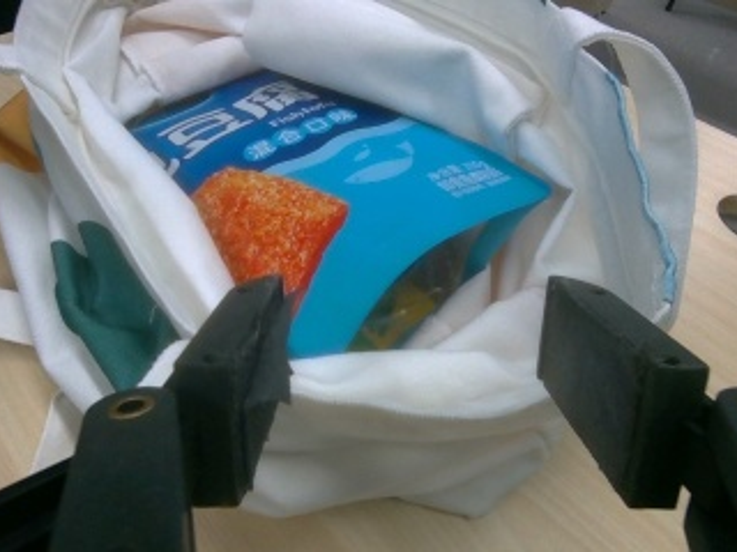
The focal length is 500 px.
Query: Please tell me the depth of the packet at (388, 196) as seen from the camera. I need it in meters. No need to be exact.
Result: Roughly 0.19 meters.
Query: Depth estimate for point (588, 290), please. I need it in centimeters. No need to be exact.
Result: Roughly 9 centimeters.
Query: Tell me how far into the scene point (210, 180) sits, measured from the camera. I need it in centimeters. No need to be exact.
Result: Roughly 22 centimeters.
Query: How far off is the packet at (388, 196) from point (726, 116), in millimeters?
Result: Roughly 2133 millimeters.
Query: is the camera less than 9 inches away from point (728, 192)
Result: Nope.
